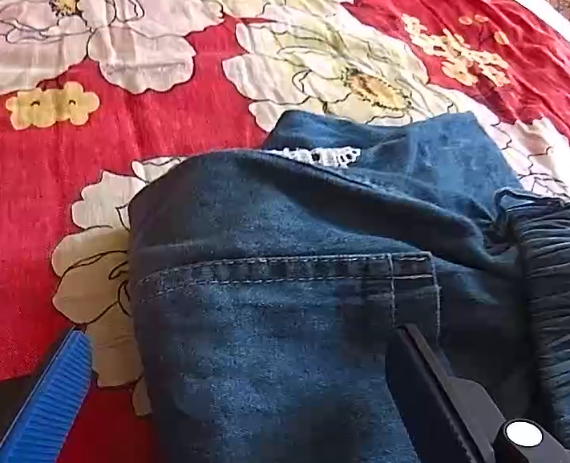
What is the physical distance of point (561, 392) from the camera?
0.13m

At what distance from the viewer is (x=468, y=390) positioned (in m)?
0.09

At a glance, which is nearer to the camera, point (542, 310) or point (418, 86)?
point (542, 310)

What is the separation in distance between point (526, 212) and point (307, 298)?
83mm

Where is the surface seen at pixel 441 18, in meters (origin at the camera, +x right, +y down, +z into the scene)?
(0.142, -0.186, 0.396)

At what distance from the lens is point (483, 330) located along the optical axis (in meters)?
0.14

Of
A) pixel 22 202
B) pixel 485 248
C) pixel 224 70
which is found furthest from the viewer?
pixel 224 70

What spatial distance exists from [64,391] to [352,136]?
159 mm

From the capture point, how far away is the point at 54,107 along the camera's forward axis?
0.21 meters

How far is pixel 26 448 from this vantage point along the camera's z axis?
0.07 metres

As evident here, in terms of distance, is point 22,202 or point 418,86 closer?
point 22,202

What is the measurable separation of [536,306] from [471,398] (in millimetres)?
68

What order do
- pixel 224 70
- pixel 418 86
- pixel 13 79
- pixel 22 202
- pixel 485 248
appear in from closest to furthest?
pixel 485 248 → pixel 22 202 → pixel 13 79 → pixel 224 70 → pixel 418 86

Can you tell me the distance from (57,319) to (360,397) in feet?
0.33

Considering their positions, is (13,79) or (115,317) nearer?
(115,317)

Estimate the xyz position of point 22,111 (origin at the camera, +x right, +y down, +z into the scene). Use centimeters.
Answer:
(-12.1, -5.5, 20.1)

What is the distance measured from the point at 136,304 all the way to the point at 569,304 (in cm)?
13.0

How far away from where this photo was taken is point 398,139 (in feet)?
0.64

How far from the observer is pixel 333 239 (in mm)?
141

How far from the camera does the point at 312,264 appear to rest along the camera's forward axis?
13.5 cm

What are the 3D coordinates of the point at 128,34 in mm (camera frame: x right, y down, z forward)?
(-85, -109, 249)

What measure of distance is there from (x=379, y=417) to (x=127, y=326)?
0.09 metres

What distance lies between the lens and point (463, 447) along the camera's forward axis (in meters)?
0.07
